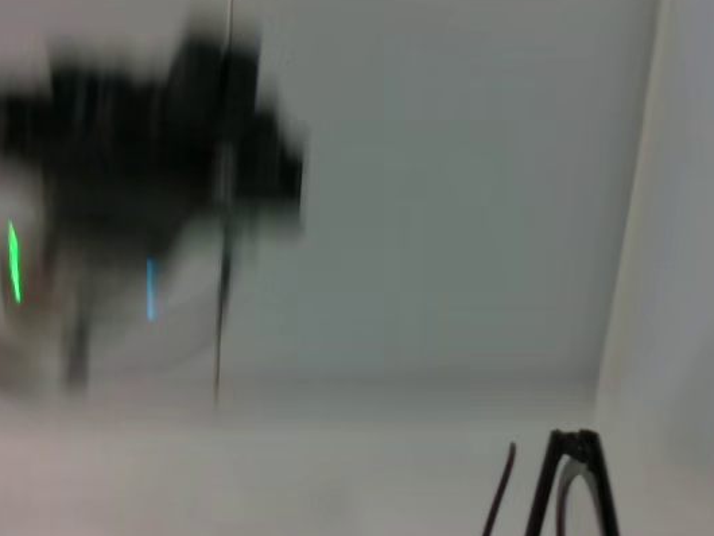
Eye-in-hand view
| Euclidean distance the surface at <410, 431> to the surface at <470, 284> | 0.152 m |
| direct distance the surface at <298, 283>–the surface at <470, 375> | 0.189 m |
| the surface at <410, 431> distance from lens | 0.679 m |
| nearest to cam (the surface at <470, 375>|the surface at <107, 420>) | the surface at <107, 420> |
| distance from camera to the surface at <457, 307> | 0.753 m |
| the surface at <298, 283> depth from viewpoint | 0.731 m |
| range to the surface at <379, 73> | 0.682 m |
